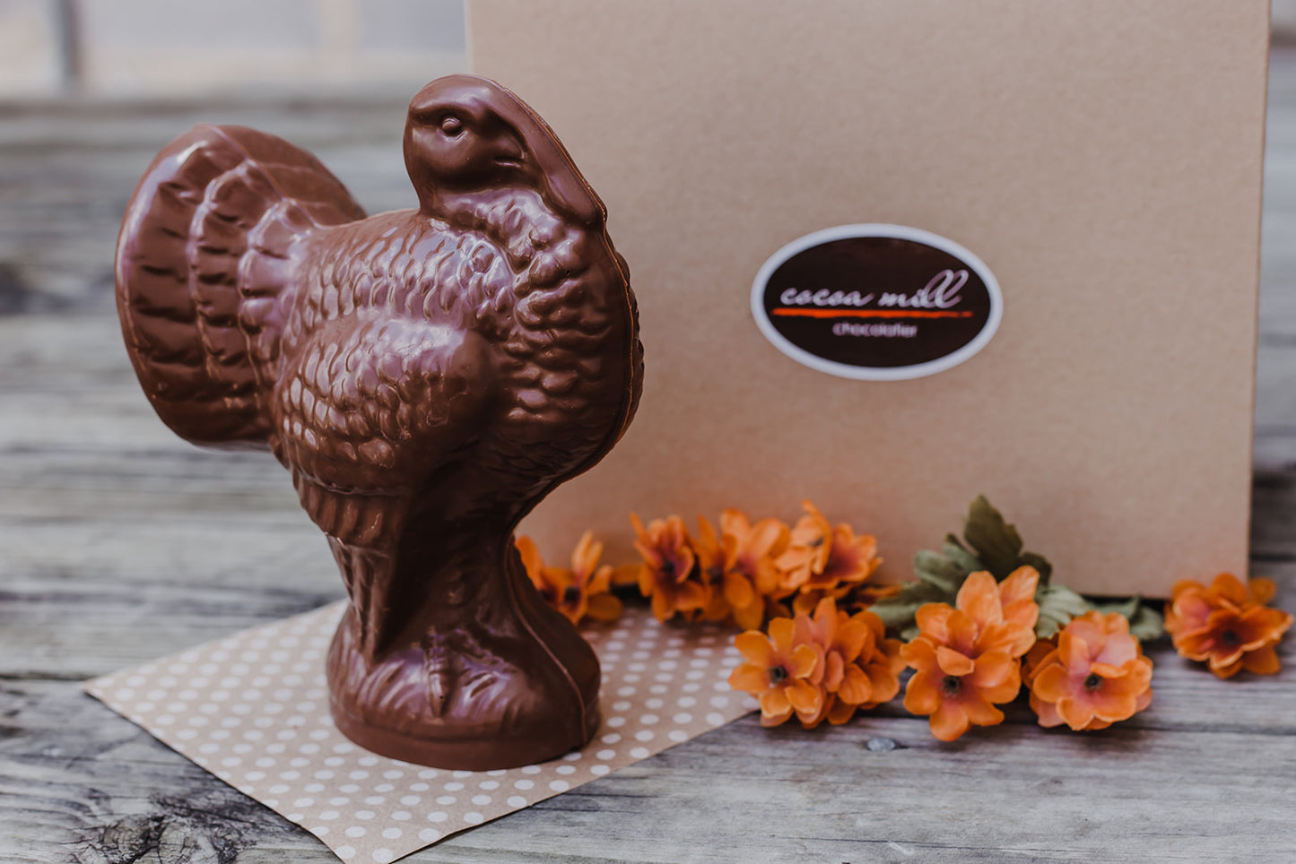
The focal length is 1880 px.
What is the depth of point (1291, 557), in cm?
62.0
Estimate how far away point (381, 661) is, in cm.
50.2
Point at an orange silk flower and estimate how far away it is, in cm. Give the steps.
Pixel: (971, 652)
Opposite edges: (932, 733), (1022, 567)
Span in the image = √((1022 − 932)² + (733 − 567)²) = 189 px
Real span ≈ 5.1 cm
Depth = focal length × real span / span in the image = 1880 × 5.1 / 189 = 50.7 cm
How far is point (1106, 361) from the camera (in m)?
0.568
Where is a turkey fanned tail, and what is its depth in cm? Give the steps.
Pixel: (218, 275)
Opposite edges: (187, 438), (244, 127)
Span in the image = √((244 − 187)² + (438 − 127)²) = 316 px
Real span ≈ 8.3 cm
Depth = focal length × real span / span in the image = 1880 × 8.3 / 316 = 49.4 cm
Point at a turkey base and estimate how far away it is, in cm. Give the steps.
Pixel: (460, 669)
Opposite edges: (334, 644), (597, 698)
Span in the image = √((597 − 334)² + (698 − 644)²) = 268 px
Real span ≈ 7.1 cm
Depth = focal length × real span / span in the image = 1880 × 7.1 / 268 = 49.8 cm
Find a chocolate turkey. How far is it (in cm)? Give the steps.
Pixel: (402, 396)
Opposite edges: (314, 159), (526, 759)
Span in the image = √((526 − 314)² + (759 − 159)²) = 636 px
Real span ≈ 16.2 cm
Depth = focal length × real span / span in the image = 1880 × 16.2 / 636 = 47.9 cm
